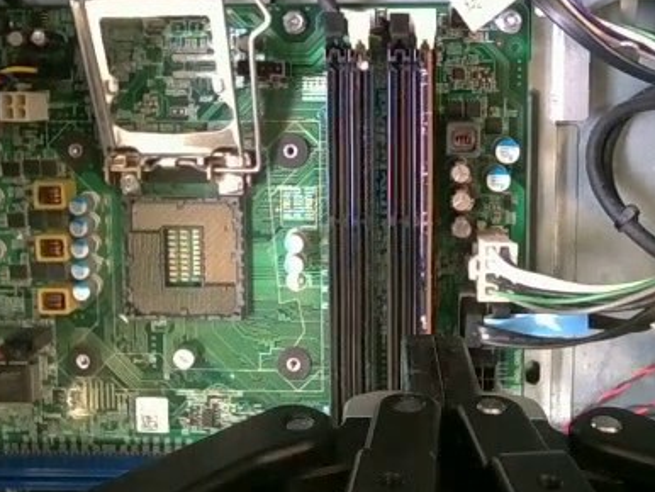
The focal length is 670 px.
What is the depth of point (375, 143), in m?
0.227
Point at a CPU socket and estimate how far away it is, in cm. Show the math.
Position in the image: (185, 248)
Edge pixels: (185, 201), (185, 316)
Size in pixels = 316 - 201 = 115 px
Actual size ≈ 4.1 cm
Distance = focal length · actual size / size in pixels = 670 · 4.1 / 115 = 23.9 cm
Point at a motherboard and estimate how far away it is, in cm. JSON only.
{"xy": [287, 248], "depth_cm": 23.1}
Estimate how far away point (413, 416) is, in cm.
11.2
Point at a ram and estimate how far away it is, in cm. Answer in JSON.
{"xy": [419, 178], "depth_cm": 21.8}
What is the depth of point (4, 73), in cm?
20.1
